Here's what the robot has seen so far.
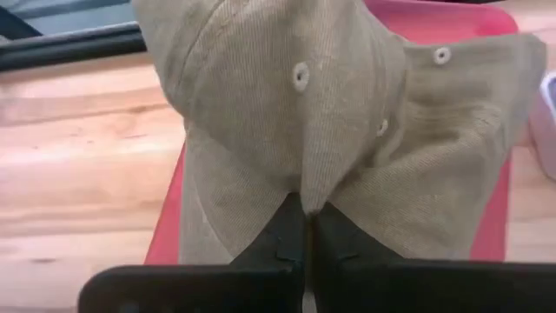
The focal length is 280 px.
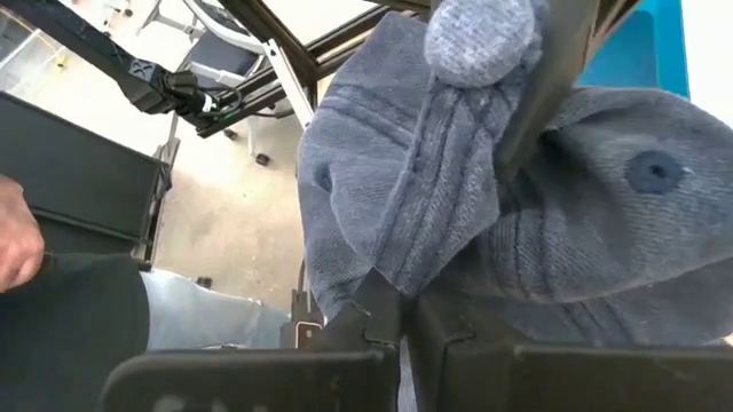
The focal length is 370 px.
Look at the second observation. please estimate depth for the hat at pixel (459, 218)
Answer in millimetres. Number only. 89
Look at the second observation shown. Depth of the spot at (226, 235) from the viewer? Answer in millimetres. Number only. 1913
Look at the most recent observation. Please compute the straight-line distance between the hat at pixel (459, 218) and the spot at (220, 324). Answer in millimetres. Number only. 946
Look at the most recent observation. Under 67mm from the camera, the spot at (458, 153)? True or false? False.
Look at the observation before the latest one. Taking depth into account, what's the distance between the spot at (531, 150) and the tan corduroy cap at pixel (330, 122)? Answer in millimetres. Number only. 209
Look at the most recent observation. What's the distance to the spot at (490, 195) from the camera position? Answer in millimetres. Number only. 89
